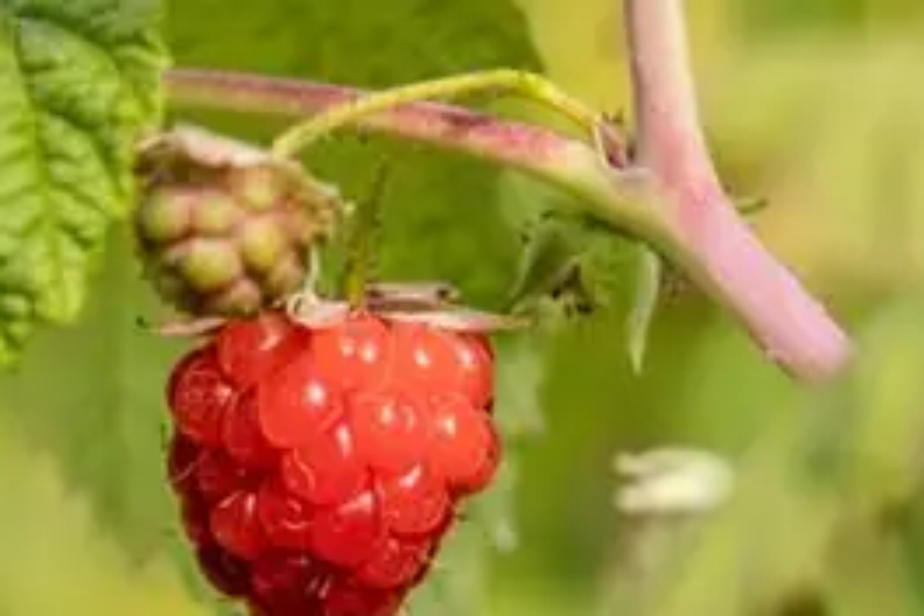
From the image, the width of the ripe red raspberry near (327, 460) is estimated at 2 cm.
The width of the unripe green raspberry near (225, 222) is 1 cm.
